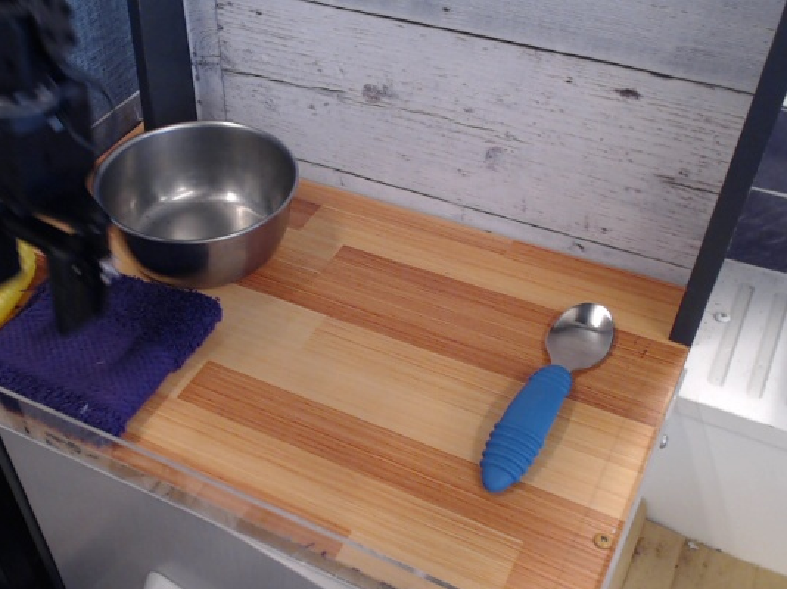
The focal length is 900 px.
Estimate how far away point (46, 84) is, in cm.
38.9
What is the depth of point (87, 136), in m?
0.414
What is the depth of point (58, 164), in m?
0.405
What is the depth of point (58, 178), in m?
0.409
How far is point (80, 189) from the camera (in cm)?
41.2
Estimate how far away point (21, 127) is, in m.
0.379
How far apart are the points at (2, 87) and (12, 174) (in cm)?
3.8
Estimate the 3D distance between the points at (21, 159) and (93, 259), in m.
0.052
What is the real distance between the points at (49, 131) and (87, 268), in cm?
6.2
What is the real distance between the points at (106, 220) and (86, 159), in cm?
4.4
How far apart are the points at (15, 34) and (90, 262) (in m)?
0.100
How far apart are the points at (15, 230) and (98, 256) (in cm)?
5.2
